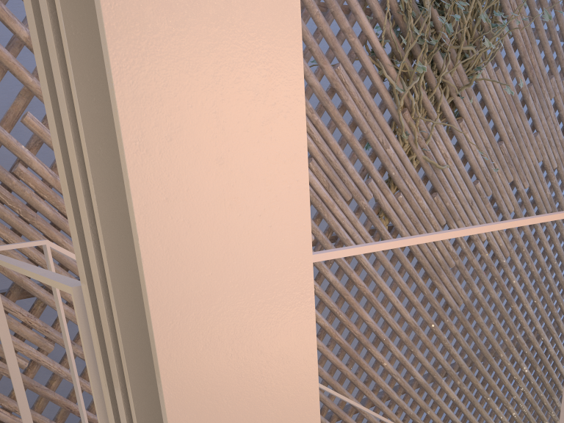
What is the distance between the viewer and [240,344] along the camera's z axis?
1.60 ft

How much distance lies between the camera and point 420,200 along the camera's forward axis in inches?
110

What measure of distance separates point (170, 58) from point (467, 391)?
3.03 meters

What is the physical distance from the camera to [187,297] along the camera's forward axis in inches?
18.2

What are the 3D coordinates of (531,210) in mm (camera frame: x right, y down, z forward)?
(1291, 5, 3370)

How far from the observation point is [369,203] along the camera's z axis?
4.49 m

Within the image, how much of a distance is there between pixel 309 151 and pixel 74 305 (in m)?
1.86

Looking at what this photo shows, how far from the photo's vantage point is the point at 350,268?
253 cm

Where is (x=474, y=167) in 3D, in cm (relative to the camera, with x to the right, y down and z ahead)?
(87, -18, 303)

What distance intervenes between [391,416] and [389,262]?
707mm

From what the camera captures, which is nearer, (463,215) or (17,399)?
(17,399)

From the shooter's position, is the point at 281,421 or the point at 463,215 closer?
the point at 281,421

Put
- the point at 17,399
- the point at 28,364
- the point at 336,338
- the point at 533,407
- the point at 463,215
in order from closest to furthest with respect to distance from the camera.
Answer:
the point at 17,399, the point at 28,364, the point at 336,338, the point at 463,215, the point at 533,407

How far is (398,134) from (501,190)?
2.57 ft

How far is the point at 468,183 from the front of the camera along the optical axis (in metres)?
3.01

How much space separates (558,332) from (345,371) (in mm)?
1966

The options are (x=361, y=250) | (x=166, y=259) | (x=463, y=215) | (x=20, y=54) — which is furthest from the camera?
(x=20, y=54)

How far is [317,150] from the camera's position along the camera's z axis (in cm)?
240

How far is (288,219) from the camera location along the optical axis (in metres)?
0.51

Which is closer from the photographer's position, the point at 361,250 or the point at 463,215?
the point at 361,250

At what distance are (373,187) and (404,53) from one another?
1.61ft

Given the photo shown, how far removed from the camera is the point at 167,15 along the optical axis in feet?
1.51

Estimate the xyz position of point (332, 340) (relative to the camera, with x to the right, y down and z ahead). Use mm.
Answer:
(215, 518, 2560)
